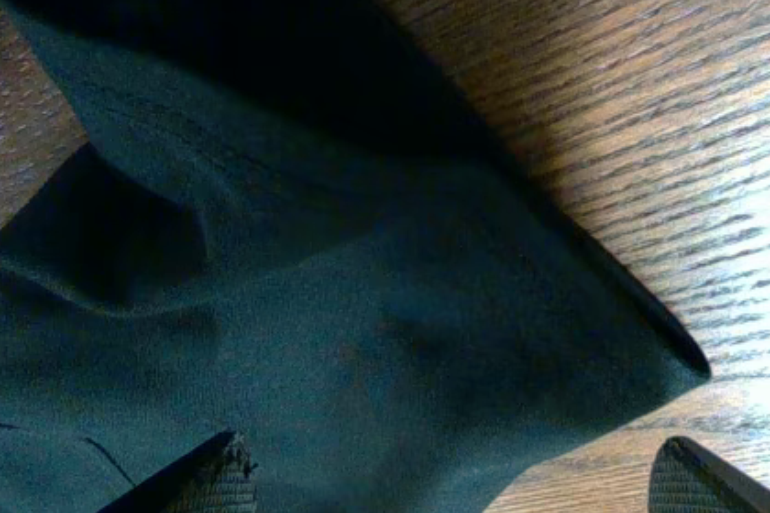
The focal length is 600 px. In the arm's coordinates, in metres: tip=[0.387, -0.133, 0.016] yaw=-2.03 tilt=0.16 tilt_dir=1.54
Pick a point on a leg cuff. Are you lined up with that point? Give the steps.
Leg cuff: at (605, 332)
Going straight down, the gripper lands at: (466, 381)
Offset right in the picture: about 0.024 m
Offset up in the picture: about 0.013 m
Picture right, in the arm's axes = (cos(yaw), sin(yaw)) = (cos(-2.03), sin(-2.03)) = (-0.443, -0.896)
Picture up, in the arm's axes = (-sin(yaw), cos(yaw)) = (0.896, -0.443)
Move = offset right * picture right + offset up * picture up = 0.024 * (-0.443, -0.896) + 0.013 * (0.896, -0.443) = (0.001, -0.027) m
Goal = tip + move = (0.387, -0.133) + (0.001, -0.027) = (0.388, -0.160) m
Length of the move = sqrt(0.001^2 + (-0.027)^2) = 0.027 m
Lined up (within 0.02 m)? 0.027 >= 0.02, so no
